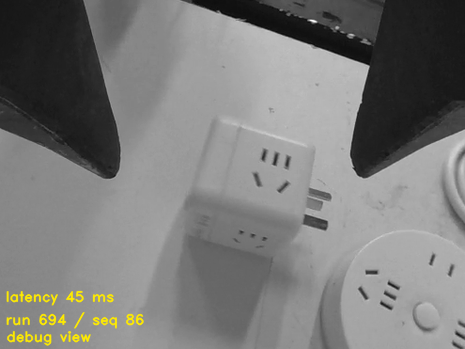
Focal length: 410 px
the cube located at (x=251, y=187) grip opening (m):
0.057
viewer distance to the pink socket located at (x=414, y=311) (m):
0.221
